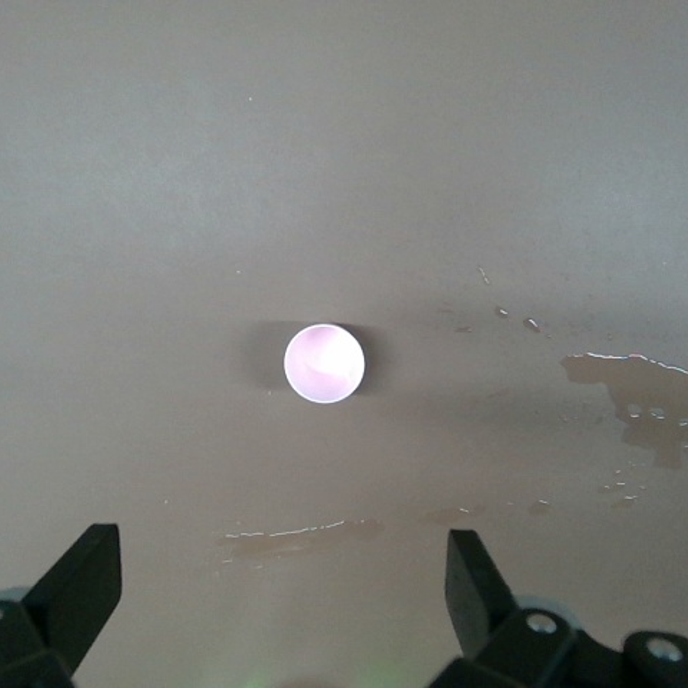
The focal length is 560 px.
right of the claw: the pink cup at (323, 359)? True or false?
True.
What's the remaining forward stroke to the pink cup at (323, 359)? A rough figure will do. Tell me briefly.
43 centimetres more.
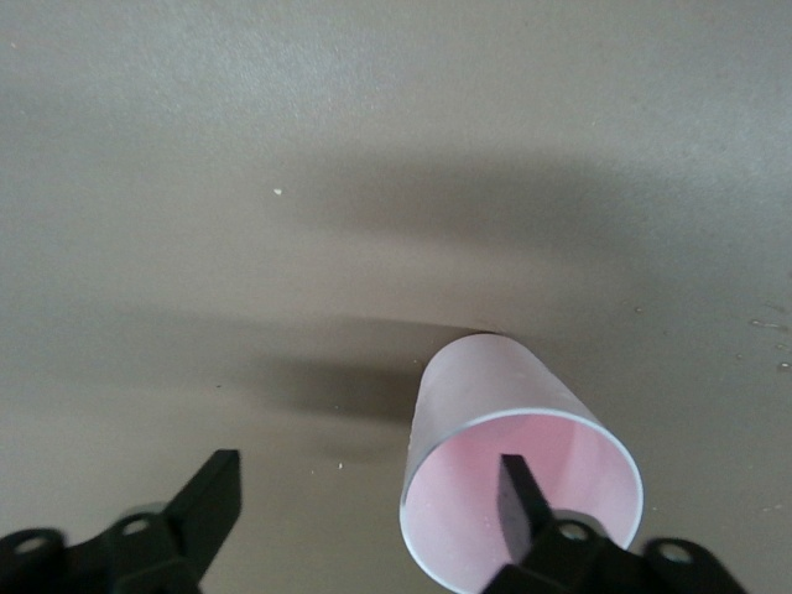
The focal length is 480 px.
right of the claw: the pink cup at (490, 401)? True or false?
True.
